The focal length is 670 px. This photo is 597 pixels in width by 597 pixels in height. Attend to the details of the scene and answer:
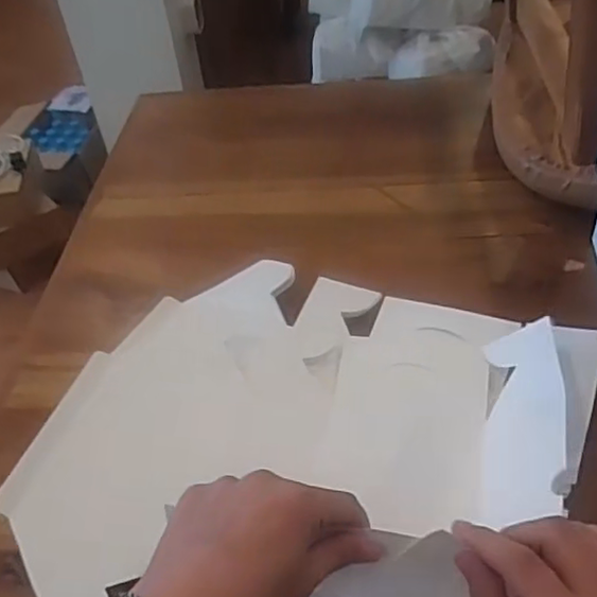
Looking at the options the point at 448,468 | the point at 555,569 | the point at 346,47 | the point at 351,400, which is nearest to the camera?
the point at 555,569

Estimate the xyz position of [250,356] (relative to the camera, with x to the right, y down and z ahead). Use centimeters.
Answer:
(-4.0, 5.0, 56.7)

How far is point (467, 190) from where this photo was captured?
0.747 meters

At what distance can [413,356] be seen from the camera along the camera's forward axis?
0.557 metres

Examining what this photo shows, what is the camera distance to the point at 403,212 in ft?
2.377

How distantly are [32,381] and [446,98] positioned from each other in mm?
600

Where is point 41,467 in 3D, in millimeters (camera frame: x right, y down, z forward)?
(-180, 119, 469)

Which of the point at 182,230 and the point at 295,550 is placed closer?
the point at 295,550

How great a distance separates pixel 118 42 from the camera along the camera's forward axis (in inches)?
64.46

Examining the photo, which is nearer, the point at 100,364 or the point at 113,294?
the point at 100,364

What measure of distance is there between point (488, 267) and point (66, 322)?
418 mm

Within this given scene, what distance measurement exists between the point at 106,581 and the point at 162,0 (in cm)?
148.8

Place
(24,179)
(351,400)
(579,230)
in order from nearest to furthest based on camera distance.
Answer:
(351,400) < (579,230) < (24,179)

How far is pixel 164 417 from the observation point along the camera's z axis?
51.4 cm

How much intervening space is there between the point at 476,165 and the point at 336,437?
1.384 feet

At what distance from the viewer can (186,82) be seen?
1750 millimetres

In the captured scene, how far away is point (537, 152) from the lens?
700mm

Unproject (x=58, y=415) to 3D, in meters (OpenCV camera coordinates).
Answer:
(-0.179, 0.088, 0.503)

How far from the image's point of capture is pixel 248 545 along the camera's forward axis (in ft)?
1.056

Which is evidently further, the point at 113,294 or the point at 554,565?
the point at 113,294

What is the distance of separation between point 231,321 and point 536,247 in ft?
1.018

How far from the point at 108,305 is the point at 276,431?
27.1 centimetres

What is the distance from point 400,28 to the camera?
1317mm
